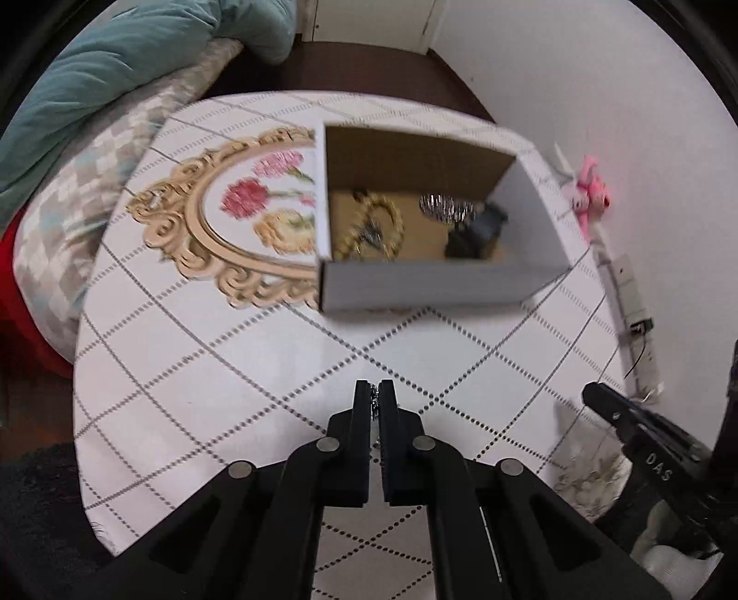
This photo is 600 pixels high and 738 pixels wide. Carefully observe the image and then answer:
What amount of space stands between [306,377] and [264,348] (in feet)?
0.113

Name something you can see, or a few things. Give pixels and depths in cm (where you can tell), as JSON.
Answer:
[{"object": "thin silver chain", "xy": [374, 394]}, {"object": "open white cardboard box", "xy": [434, 282], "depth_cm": 16.6}, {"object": "gold bracelet", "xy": [376, 226]}]

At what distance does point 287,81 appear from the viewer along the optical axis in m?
0.983

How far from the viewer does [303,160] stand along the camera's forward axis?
0.789ft

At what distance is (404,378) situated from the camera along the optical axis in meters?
0.190

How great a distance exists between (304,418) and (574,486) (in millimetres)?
260

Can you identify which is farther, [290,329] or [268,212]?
[268,212]

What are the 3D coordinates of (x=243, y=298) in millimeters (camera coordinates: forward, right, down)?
(186, -91, -11)

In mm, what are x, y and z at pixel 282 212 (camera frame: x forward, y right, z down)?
(216, -74, -84)

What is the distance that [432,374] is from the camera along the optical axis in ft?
0.641

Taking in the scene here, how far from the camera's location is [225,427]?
0.509 feet

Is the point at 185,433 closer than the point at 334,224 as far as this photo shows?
Yes

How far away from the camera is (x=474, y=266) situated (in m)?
0.151

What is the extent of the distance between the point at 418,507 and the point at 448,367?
105 mm

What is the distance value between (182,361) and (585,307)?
386 mm

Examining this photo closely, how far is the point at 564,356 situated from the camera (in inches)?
8.89

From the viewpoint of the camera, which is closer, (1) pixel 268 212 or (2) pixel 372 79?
(1) pixel 268 212

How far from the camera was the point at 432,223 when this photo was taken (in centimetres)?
23.9
